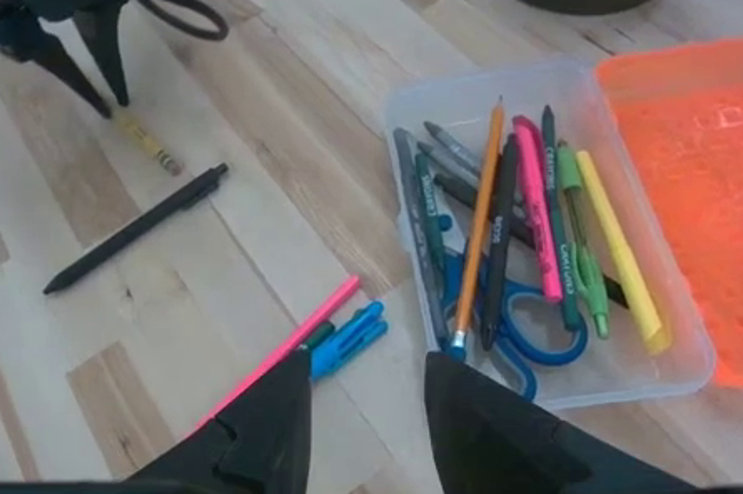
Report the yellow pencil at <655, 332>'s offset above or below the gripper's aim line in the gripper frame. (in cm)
For the arm to point straight at the yellow pencil at <655, 332>, its up/down shift in the gripper's frame is 6.7 centimeters down.
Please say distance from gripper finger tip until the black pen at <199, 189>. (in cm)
Distance is 28.8 centimeters.
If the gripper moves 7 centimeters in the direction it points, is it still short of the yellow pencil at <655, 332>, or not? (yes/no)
Yes
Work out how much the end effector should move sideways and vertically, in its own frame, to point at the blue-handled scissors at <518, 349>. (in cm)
Go 9.7 centimeters to the right and 8.3 centimeters down.
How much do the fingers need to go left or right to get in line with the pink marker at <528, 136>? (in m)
From here, 0.124 meters to the right.
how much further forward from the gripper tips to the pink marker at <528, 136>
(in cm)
Estimated 26.0 centimeters.
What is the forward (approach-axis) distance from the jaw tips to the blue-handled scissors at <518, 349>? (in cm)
16.4 centimeters more.
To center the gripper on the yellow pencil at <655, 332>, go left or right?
Right, no doubt.
